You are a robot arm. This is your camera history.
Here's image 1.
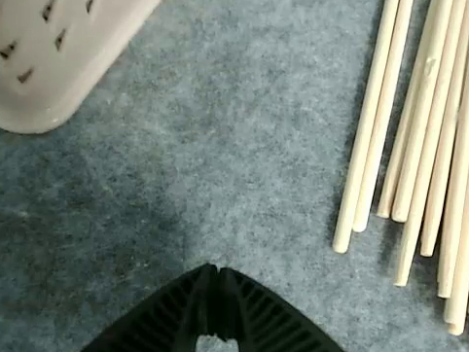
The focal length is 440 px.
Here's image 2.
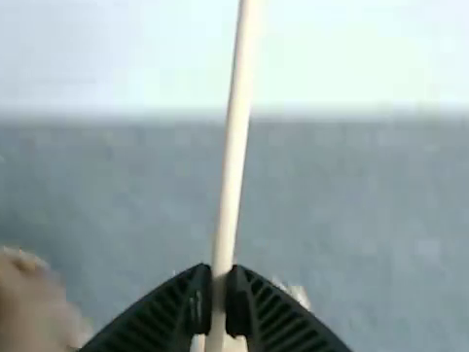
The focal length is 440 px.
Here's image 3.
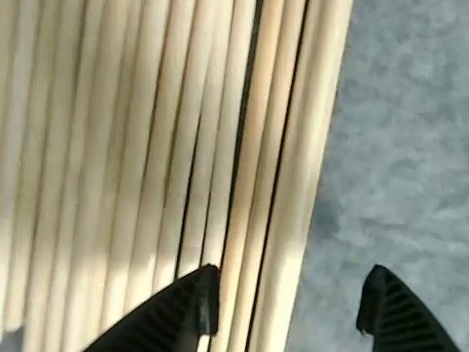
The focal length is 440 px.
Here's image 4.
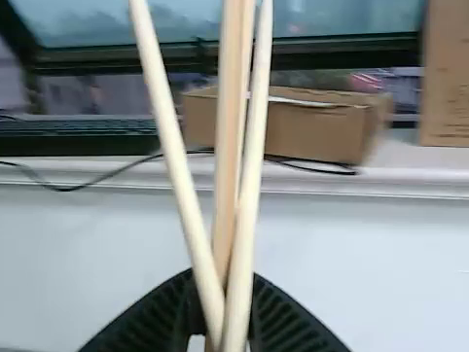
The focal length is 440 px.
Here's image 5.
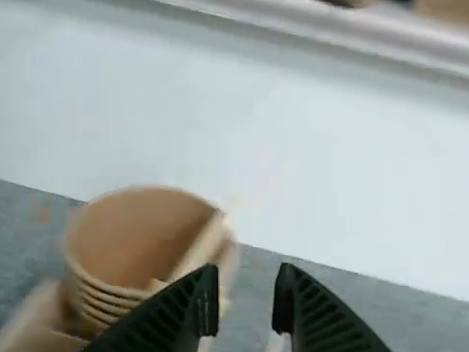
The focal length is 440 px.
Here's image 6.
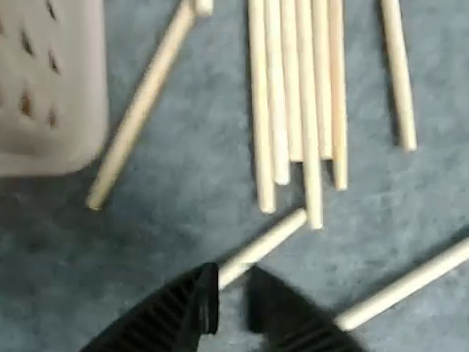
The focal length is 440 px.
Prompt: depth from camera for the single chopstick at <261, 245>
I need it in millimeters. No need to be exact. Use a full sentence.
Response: Along the camera's viewing axis, the single chopstick at <261, 245> is 150 millimeters out.

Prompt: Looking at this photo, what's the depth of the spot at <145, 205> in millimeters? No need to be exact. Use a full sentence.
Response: The z-distance from the camera to the spot at <145, 205> is 156 millimeters.

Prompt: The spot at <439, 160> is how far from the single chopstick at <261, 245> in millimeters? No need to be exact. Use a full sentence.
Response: As the crow flies, the single chopstick at <261, 245> to the spot at <439, 160> is 69 millimeters.

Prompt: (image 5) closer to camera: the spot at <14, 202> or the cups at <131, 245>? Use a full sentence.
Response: Of the spot at <14, 202> and the cups at <131, 245>, the camera is closer to the cups at <131, 245>.

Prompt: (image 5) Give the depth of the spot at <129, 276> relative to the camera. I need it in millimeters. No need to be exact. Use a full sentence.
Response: Relative to the camera, the spot at <129, 276> sits at a depth of 228 millimeters.

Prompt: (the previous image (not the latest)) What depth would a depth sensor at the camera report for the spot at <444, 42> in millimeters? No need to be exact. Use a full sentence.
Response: In camera coordinates, the spot at <444, 42> has a depth of 334 millimeters.

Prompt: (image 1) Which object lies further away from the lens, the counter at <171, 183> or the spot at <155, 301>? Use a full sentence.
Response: Comparing the counter at <171, 183> with the spot at <155, 301>, the object at greater depth is the counter at <171, 183>.

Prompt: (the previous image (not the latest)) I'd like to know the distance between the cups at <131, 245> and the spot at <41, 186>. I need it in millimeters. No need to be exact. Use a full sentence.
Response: The cups at <131, 245> and the spot at <41, 186> sit about 335 millimeters from each other.

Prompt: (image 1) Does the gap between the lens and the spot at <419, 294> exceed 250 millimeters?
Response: no

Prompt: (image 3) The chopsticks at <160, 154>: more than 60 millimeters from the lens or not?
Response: yes

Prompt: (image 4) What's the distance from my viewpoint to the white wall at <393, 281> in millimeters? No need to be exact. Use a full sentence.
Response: The estimated depth of the white wall at <393, 281> from the camera is 424 millimeters.

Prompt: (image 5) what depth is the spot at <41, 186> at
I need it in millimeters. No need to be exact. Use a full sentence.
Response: The range from the camera to the spot at <41, 186> is 514 millimeters.

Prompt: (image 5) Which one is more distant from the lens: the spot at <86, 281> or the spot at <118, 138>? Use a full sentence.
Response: Comparing how far the spot at <86, 281> and the spot at <118, 138> are from the camera, the farther is the spot at <118, 138>.

